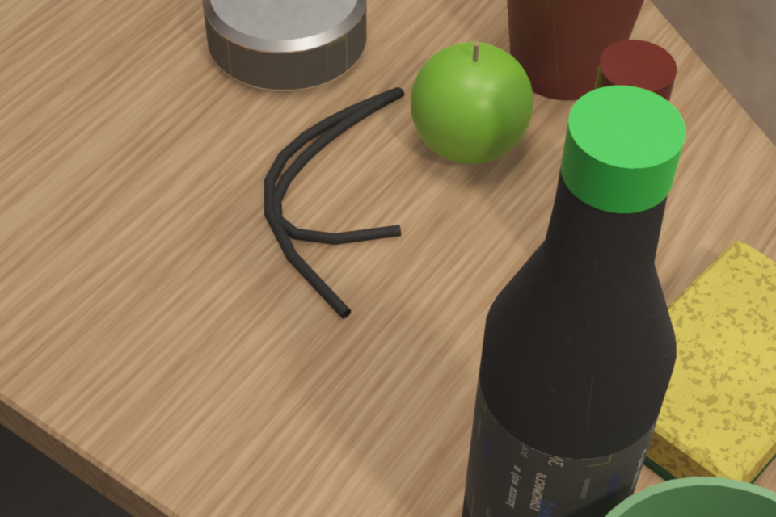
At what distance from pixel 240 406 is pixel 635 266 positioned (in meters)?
0.242

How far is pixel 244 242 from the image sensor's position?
607 mm

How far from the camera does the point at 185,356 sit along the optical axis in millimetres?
566

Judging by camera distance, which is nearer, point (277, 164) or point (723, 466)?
point (723, 466)

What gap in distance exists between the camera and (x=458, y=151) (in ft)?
2.017

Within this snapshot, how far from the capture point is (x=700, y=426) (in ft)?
1.683

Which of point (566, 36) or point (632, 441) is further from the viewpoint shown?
point (566, 36)

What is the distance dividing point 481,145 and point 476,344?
0.325ft

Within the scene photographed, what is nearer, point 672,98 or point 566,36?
point 566,36

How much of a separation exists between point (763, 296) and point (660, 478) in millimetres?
92

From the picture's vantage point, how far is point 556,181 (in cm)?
63.5

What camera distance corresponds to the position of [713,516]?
426 mm

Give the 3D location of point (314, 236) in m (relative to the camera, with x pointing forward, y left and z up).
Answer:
(0.604, 0.034, 0.010)

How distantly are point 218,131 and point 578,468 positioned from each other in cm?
31.4

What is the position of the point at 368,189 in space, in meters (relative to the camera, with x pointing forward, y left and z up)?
(0.630, 0.010, 0.034)

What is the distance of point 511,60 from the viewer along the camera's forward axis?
61.6cm

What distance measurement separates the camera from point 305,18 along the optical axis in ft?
2.153

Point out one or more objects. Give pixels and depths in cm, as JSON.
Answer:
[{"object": "sponge", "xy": [721, 374], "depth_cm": 52.9}]
